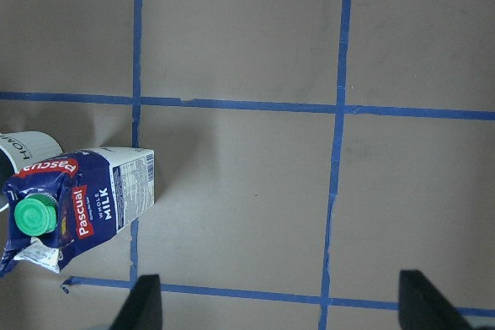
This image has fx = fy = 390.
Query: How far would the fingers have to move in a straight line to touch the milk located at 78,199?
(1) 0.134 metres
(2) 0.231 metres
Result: 2
